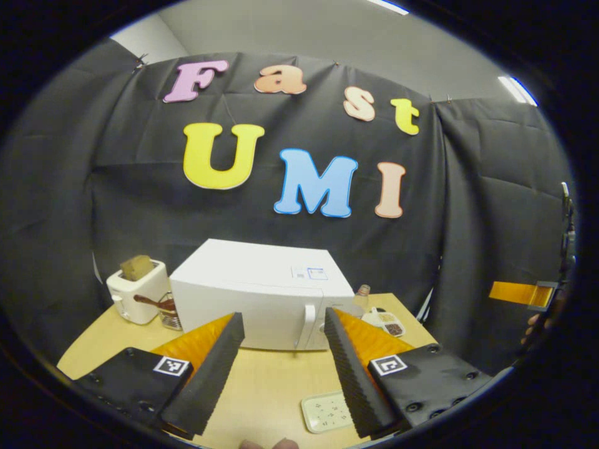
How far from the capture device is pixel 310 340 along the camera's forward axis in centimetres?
45.7

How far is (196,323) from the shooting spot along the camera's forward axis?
1.301ft

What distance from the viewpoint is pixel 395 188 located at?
3.192 ft

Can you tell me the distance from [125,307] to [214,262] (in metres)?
0.35

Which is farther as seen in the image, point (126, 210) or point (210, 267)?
point (126, 210)

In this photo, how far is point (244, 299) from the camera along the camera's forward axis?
1.291 ft

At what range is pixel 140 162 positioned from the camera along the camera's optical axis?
63.1 cm

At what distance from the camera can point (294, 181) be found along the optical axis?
86.2 cm

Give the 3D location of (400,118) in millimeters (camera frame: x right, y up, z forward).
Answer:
(607, 704, 899)

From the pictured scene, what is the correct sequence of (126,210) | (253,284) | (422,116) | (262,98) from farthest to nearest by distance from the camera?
(422,116) → (262,98) → (126,210) → (253,284)

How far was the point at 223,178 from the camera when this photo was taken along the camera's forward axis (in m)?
0.78

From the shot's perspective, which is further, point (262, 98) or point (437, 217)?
point (437, 217)

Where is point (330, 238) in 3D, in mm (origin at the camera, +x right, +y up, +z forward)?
(152, -77, 963)

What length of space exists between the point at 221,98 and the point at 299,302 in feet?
3.22

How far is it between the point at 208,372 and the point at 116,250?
1.00 meters

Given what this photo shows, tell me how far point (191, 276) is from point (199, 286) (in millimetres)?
38

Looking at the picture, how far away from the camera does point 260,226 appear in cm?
87.6

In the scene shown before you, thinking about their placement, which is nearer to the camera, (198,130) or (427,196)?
(198,130)

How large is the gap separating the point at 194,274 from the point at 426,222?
3.943 feet

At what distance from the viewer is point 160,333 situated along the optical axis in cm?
41.1

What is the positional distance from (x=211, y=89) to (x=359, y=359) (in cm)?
111.0

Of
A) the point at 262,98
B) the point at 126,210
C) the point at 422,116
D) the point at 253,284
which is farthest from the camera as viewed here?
the point at 422,116

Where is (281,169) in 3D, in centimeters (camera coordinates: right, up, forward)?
(-7.4, 27.1, 83.8)
